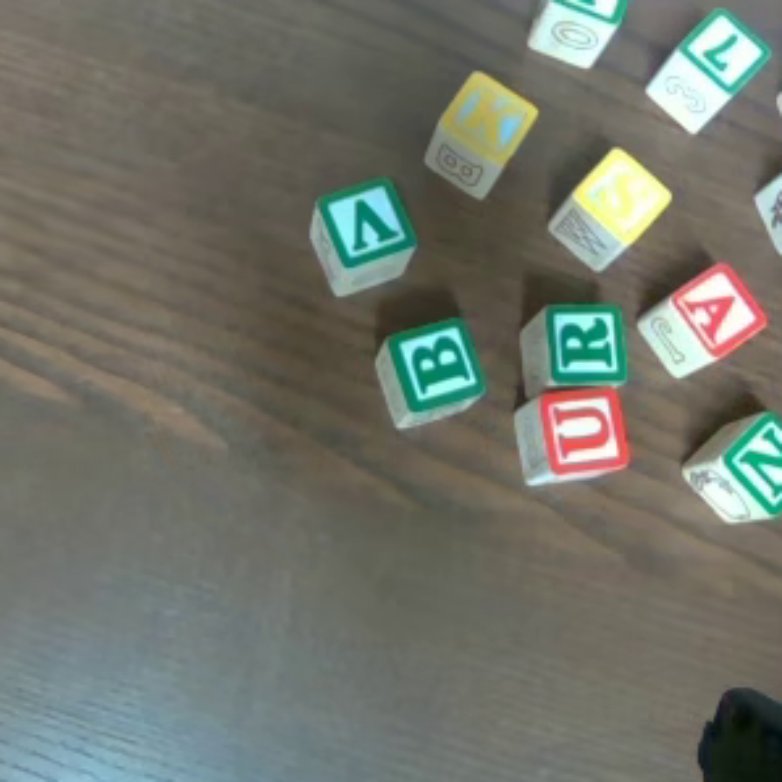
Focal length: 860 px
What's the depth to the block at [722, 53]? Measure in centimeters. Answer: around 34.1 cm
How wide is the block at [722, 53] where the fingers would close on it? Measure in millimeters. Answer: around 28 mm
